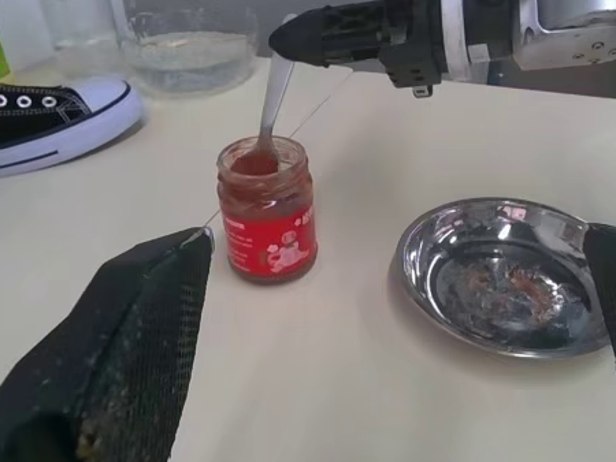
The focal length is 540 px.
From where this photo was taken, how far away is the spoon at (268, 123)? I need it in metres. 0.320 m.
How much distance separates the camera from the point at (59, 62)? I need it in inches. 24.2 in.
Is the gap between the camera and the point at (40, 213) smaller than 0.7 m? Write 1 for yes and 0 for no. 1
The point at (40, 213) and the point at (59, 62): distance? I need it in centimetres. 27.7 cm.
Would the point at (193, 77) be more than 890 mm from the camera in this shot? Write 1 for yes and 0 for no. 0
